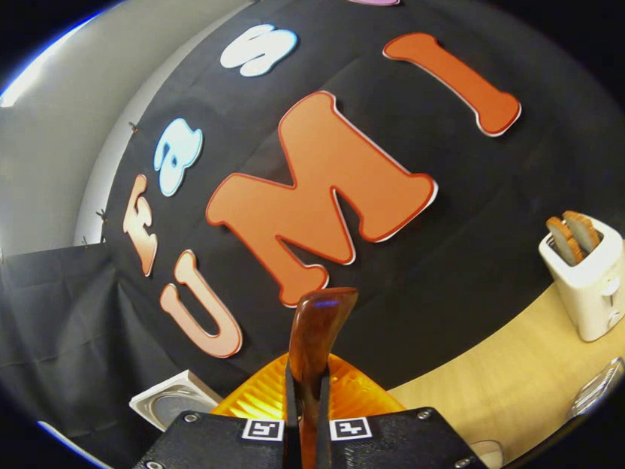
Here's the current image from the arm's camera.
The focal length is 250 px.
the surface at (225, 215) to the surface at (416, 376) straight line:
57.9 centimetres
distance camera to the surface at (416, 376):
42.2 centimetres
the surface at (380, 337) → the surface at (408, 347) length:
7.0 centimetres
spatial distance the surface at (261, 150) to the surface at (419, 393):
66.8 centimetres
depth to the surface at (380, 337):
40.9 centimetres
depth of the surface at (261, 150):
41.1 centimetres
